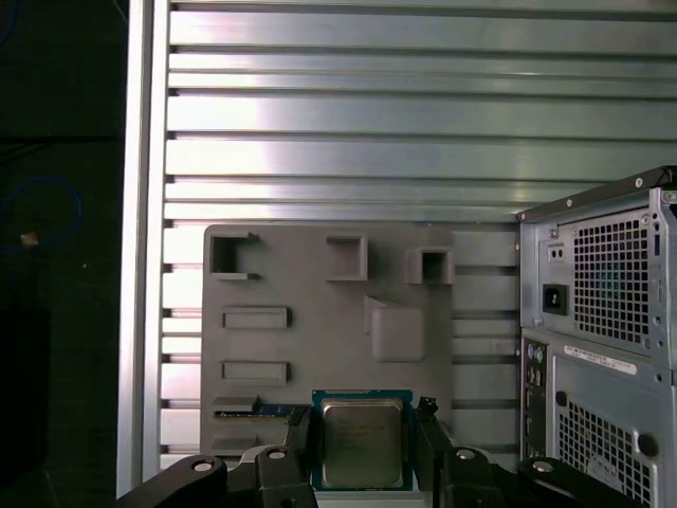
Prompt: In this image, is the grey moulded tray at (x=317, y=307) over 6 inches away from the camera? Return a boolean.
Response: True

Prompt: What's the as-the-crow-flies distance from the cpu at (x=361, y=446) to the grey moulded tray at (x=317, y=307)? Round it.
Response: About 9 inches

Prompt: what's the real distance the surface at (x=431, y=200) to the surface at (x=179, y=184)
Round it.
Response: About 9 inches

Prompt: Work out how far the surface at (x=87, y=435) is from the camera's viewpoint. Round it.
Response: About 47 inches

Prompt: Say the depth of the cpu at (x=361, y=446). Round it.
Response: About 6 inches

